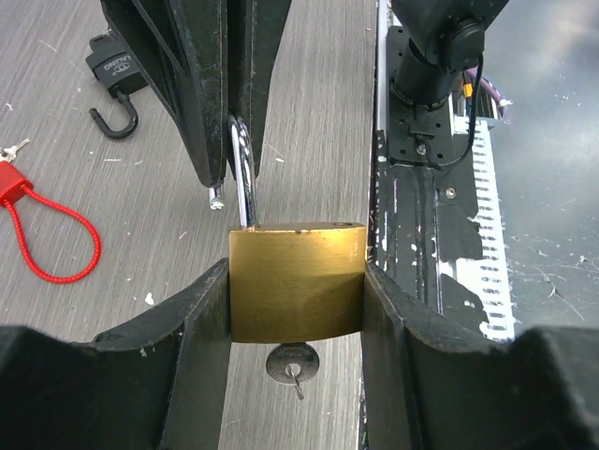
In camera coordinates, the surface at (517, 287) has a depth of 34 centimetres.
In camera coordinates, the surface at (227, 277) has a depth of 12 centimetres.
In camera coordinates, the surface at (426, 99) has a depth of 39 centimetres.
